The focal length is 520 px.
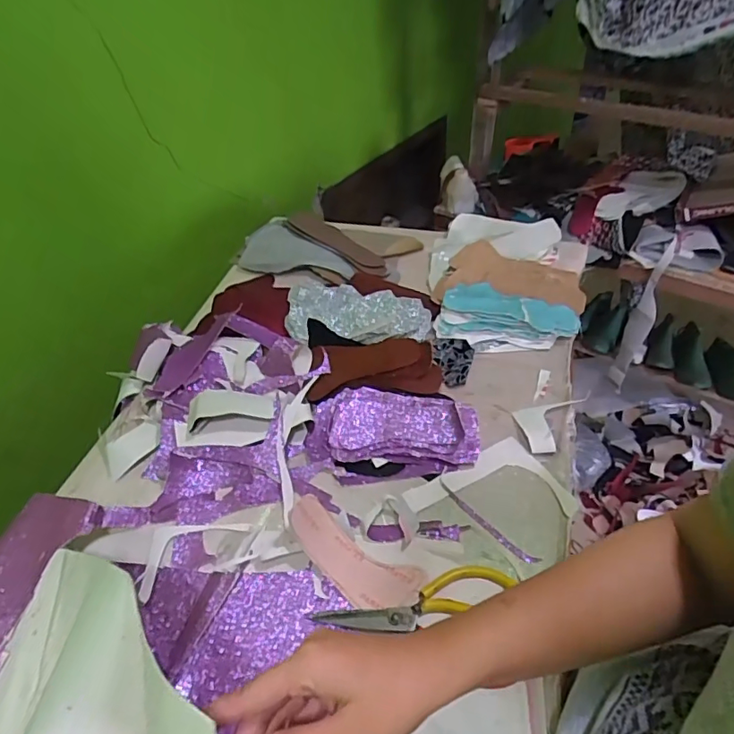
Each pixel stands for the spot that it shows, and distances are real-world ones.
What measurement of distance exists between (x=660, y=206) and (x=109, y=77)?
114.6 centimetres

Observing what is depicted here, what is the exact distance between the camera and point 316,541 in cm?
54.7

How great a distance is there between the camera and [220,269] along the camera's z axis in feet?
4.48

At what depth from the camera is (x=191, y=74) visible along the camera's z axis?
4.417ft

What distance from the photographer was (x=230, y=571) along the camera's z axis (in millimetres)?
546

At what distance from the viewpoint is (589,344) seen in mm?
1460

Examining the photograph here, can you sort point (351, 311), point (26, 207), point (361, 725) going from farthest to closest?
point (26, 207) → point (351, 311) → point (361, 725)

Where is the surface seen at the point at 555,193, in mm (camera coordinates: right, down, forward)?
(447, -411, 1240)

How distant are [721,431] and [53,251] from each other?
186.5 cm

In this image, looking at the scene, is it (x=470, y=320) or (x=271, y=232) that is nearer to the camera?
(x=470, y=320)

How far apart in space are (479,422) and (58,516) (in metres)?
0.50

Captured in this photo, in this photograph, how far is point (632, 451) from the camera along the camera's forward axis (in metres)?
1.51

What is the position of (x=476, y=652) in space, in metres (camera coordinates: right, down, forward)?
(0.063, 0.163, 0.298)

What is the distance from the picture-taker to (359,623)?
503 millimetres

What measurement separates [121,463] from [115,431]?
0.07m

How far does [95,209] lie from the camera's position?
116.8cm

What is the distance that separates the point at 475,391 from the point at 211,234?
2.797 feet

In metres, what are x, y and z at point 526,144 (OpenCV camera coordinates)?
(0.456, -0.635, 1.492)

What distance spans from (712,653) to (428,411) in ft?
1.24

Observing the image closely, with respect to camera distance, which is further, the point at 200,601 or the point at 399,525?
the point at 399,525

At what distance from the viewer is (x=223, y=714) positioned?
0.910 feet

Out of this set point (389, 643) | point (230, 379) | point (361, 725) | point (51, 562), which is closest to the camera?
point (361, 725)

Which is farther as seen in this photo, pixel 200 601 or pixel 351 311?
pixel 351 311
